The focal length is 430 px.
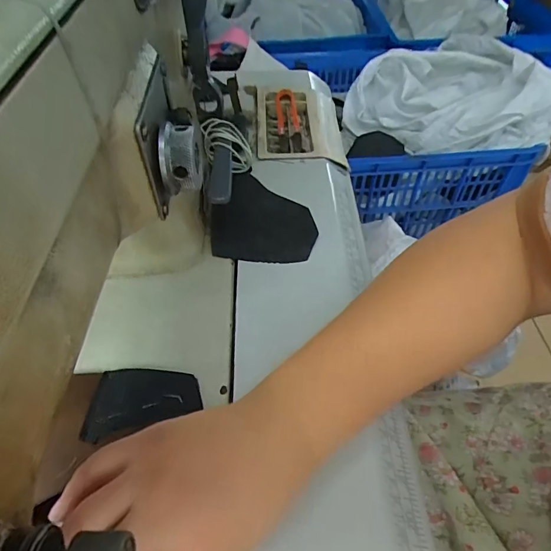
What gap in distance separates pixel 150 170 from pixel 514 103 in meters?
0.670

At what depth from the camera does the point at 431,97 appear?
2.438 ft

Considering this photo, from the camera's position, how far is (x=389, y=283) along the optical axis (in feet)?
0.929

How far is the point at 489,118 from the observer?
0.690 m

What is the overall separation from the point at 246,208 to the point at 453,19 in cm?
128.2

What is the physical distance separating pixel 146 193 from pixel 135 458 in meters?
0.133

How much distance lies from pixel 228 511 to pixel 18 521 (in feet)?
0.296

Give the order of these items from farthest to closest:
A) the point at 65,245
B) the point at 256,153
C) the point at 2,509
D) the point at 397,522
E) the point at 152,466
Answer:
1. the point at 256,153
2. the point at 397,522
3. the point at 152,466
4. the point at 65,245
5. the point at 2,509

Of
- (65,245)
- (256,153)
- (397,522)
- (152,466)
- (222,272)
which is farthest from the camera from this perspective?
(256,153)

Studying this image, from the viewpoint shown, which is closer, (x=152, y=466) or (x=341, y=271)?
(x=152, y=466)

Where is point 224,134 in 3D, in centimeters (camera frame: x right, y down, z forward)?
(-4.9, -13.4, 40.9)

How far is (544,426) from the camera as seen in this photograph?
0.405 metres

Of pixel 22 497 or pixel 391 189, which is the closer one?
pixel 22 497

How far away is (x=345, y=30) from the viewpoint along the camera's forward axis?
1.218 metres

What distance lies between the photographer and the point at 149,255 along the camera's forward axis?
1.150 feet

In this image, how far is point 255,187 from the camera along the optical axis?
425mm

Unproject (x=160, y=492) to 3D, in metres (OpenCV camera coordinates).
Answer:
(-0.052, 0.098, 0.194)

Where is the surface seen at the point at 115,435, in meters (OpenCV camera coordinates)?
(-0.096, 0.096, 0.258)

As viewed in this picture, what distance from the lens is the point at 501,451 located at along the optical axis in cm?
40.0

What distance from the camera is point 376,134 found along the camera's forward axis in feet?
2.489

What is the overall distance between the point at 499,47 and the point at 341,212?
25.19 inches

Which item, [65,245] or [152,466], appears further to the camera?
[152,466]

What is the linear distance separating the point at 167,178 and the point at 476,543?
357mm
